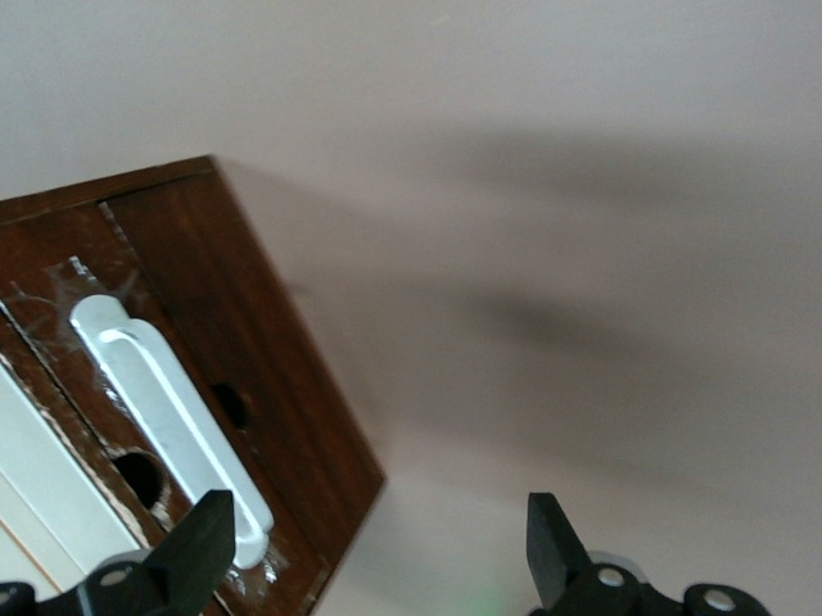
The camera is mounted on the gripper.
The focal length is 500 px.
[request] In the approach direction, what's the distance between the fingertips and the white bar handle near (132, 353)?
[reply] Around 0.147 m forward.
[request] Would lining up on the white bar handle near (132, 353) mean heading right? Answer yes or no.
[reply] no
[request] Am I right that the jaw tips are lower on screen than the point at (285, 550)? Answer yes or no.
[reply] No.
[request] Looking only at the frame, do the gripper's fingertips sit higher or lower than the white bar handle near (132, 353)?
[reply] The gripper's fingertips are lower in the frame.
